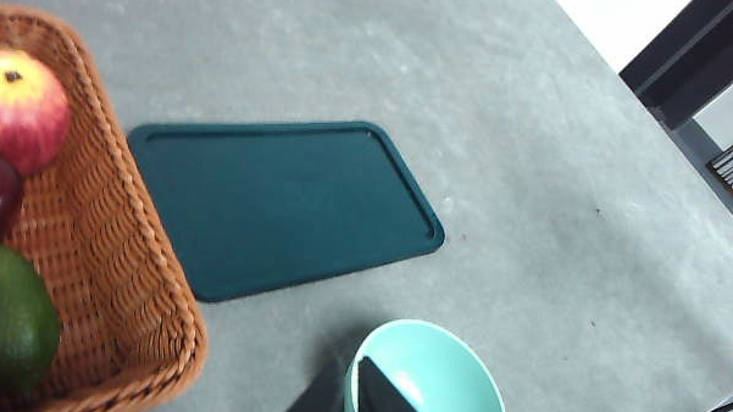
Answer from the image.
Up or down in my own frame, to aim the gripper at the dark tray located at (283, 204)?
down

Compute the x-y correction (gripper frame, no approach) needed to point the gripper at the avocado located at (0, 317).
17.3 cm left, 6.0 cm down

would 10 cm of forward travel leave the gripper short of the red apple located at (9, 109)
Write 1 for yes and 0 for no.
1

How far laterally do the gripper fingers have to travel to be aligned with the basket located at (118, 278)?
14.2 cm left

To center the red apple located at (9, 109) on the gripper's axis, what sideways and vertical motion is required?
19.7 cm left, 3.0 cm up

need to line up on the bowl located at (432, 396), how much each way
5.9 cm right, 18.1 cm down

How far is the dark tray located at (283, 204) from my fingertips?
35.5 cm

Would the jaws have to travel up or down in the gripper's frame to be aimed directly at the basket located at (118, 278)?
down

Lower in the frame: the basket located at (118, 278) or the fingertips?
the fingertips

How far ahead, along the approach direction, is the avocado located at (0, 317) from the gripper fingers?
13.8 cm

